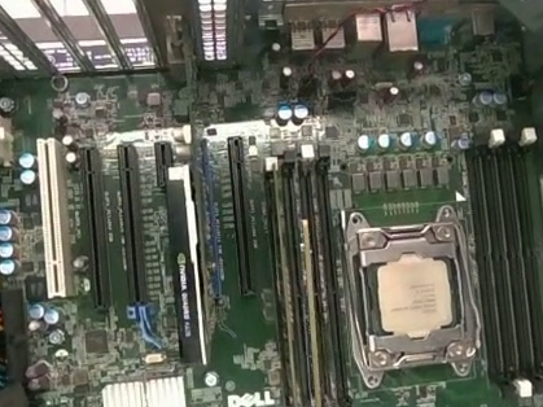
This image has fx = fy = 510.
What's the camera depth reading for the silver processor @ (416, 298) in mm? 293 mm
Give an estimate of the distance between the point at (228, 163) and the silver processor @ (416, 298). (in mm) 134 mm
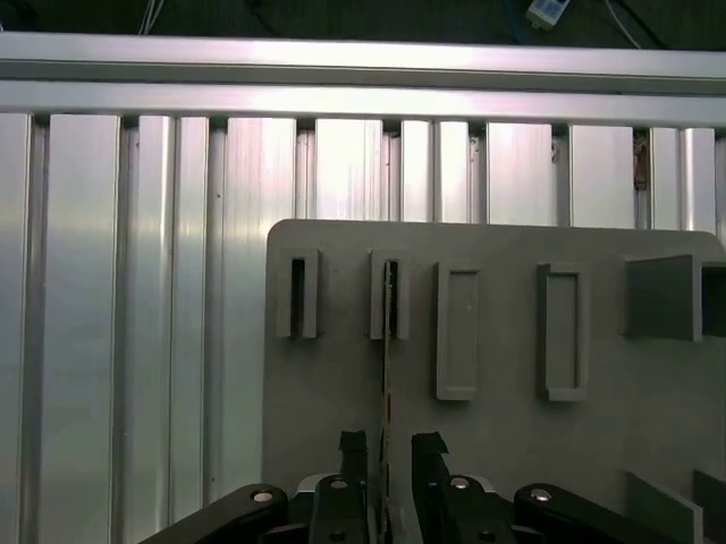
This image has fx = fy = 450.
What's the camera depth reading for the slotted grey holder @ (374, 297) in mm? 182 mm
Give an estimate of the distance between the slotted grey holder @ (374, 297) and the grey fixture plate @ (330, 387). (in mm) 45 mm
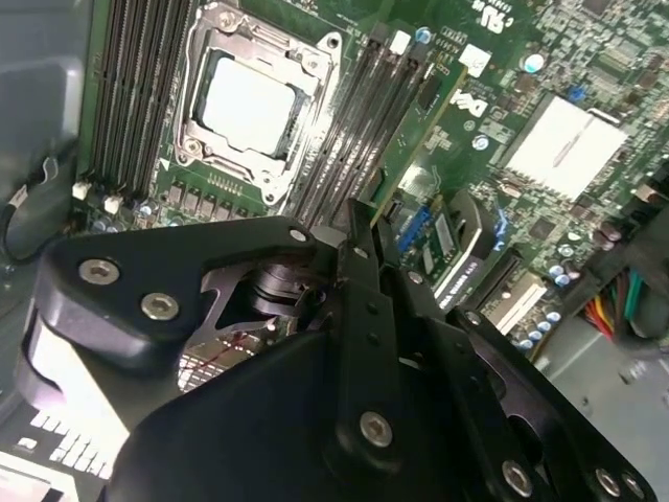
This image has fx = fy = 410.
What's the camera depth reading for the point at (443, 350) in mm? 91 mm
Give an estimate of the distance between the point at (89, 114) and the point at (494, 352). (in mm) 248 mm
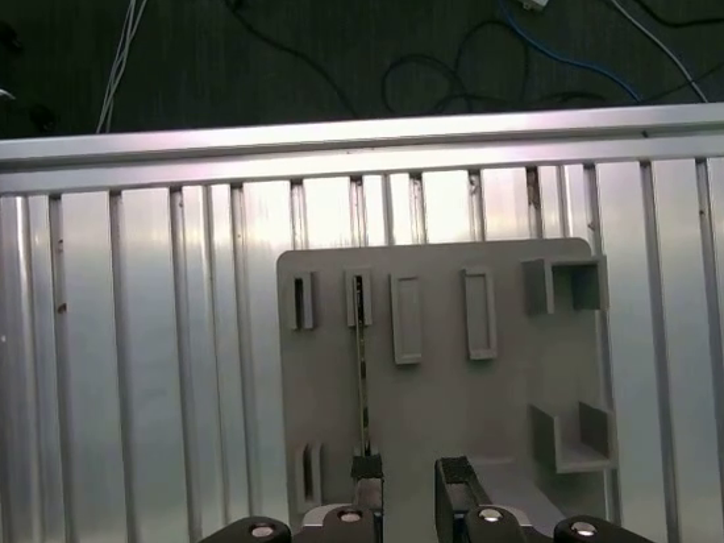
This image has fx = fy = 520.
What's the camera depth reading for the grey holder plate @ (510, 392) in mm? 335 mm
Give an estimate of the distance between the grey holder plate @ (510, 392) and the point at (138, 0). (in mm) 1272 mm
